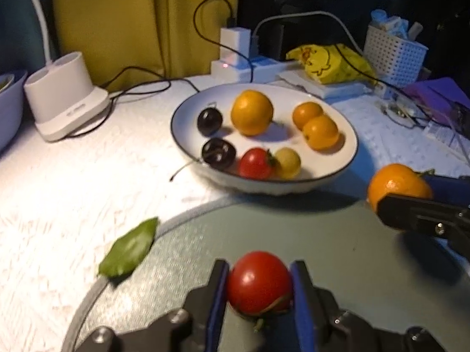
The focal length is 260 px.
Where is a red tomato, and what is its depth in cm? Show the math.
Location: (258, 279)
Endpoints: (226, 283), (291, 283)
Span in the image = 291 - 226 = 65 px
Actual span ≈ 2.8 cm
Depth = focal length × actual span / span in the image = 260 × 2.8 / 65 = 11.2 cm
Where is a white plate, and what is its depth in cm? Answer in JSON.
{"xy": [188, 111], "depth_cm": 24.0}
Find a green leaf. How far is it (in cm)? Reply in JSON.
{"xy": [130, 249], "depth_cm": 15.4}
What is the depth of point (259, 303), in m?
0.10
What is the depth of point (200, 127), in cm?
23.3
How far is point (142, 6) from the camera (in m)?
0.23
